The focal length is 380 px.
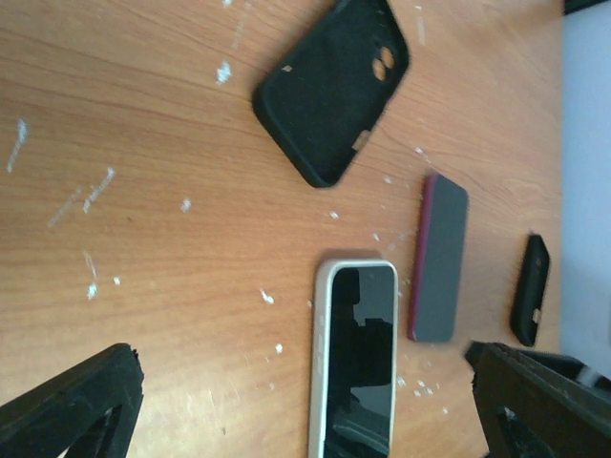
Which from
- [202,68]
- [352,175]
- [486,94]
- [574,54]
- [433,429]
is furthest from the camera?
[574,54]

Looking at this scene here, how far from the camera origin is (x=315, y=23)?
9.24 inches

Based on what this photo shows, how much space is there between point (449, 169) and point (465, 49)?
0.444 feet

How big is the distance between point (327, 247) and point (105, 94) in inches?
5.86

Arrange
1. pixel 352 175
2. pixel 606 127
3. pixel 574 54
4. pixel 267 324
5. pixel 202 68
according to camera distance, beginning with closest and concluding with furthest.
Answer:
pixel 202 68
pixel 267 324
pixel 352 175
pixel 606 127
pixel 574 54

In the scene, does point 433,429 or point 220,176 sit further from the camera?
point 433,429

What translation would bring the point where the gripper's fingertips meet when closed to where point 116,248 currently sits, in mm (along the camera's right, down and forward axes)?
(-79, -27, 60)

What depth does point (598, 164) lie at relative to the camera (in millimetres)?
653

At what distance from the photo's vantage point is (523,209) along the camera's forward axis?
0.51 m

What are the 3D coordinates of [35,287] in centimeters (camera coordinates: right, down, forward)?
(-9.8, 2.1, 13.5)

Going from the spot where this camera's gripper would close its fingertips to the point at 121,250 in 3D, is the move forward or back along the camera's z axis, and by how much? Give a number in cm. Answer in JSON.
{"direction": "forward", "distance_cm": 6.1}

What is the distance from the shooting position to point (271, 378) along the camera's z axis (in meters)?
0.21

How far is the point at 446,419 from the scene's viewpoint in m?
0.36

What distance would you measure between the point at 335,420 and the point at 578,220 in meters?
0.66

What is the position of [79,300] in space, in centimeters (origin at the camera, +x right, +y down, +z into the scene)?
(-8.7, 2.7, 14.5)

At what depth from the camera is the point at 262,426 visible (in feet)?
0.68

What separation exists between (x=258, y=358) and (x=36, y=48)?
17.0 centimetres

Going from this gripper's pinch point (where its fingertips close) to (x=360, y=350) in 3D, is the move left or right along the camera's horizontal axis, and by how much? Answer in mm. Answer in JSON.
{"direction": "right", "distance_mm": 37}

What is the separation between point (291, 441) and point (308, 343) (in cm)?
5.7

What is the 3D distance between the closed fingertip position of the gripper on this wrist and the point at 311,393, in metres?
0.15

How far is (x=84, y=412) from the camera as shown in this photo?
0.235 ft

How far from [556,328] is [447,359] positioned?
0.41 metres

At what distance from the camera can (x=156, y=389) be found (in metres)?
0.17

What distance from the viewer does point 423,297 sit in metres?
0.31

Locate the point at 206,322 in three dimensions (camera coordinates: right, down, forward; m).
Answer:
(-0.047, 0.045, 0.183)

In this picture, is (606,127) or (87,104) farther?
(606,127)

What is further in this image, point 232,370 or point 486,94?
point 486,94
